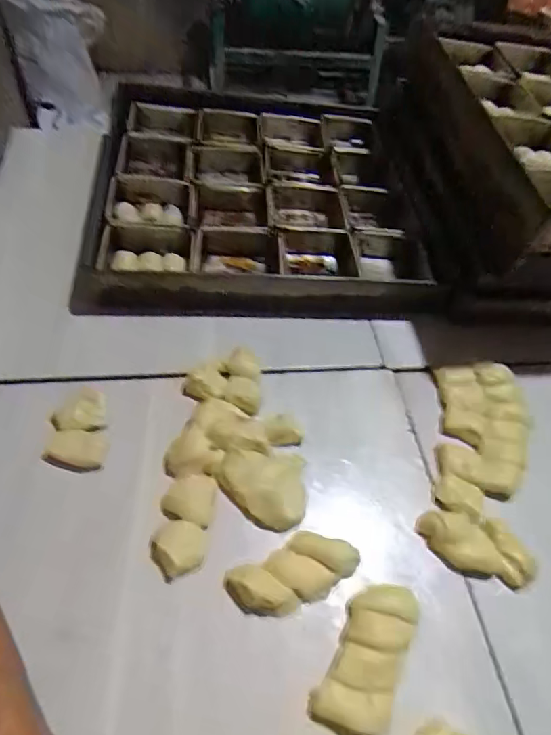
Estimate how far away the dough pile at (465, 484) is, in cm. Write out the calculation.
Edges: (468, 365), (476, 576)
Actual span ≈ 22.6 cm
Apparent span = sqrt((476 - 468)^2 + (576 - 365)^2) = 211 px
Focal length ≈ 480 px
Depth = focal length * actual span / apparent span = 480 * 22.6 / 211 = 51.4 cm
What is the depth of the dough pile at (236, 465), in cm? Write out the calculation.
Edges: (195, 367), (195, 570)
Actual span ≈ 20.3 cm
Apparent span = 570 - 367 = 203 px
Depth = focal length * actual span / apparent span = 480 * 20.3 / 203 = 48.0 cm
